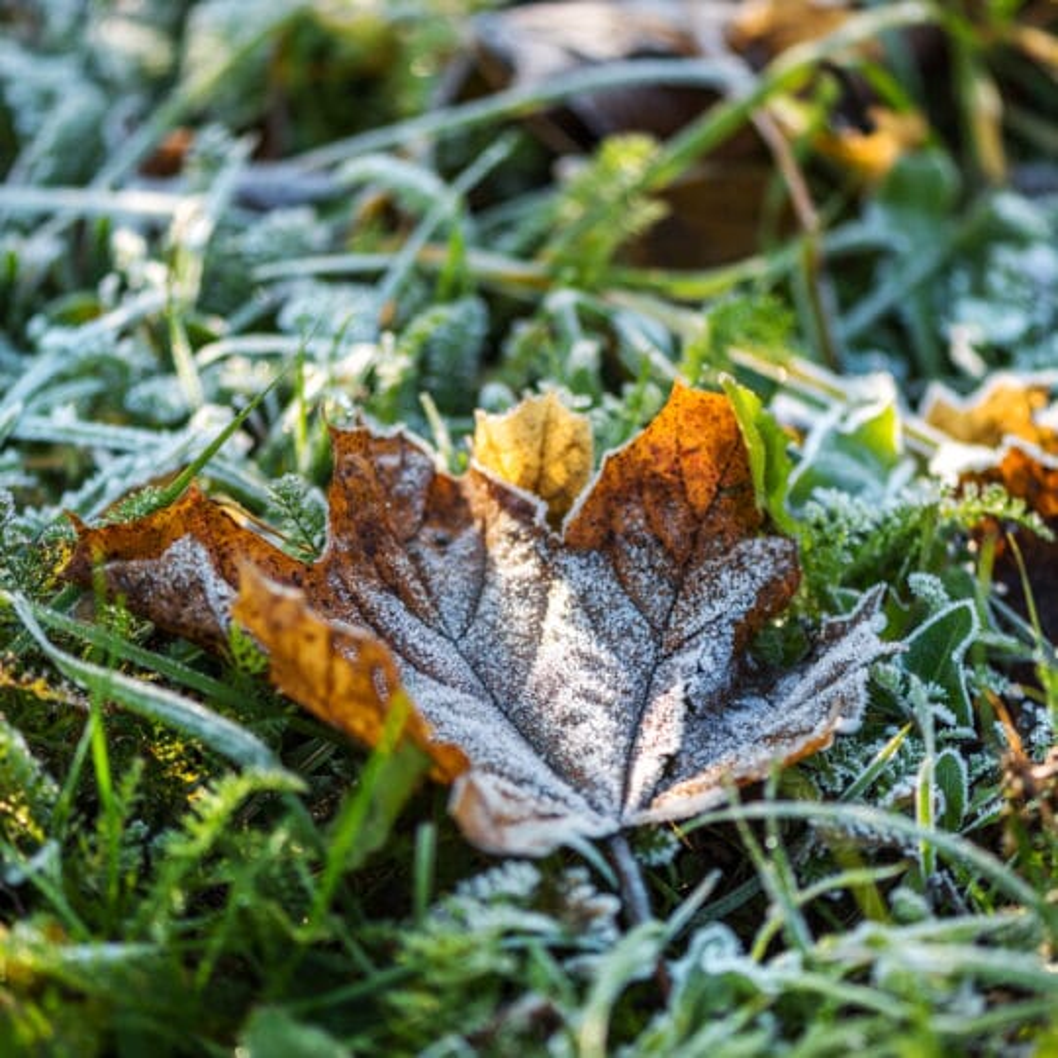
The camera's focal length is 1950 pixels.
Prompt: the depth at the brown stem near (635, 900)?
Response: Relative to the camera, the brown stem near (635, 900) sits at a depth of 248 mm.

Prompt: what depth is the small yellow leaf near (537, 451) at
Response: From the lens, the small yellow leaf near (537, 451) is about 294 mm away.

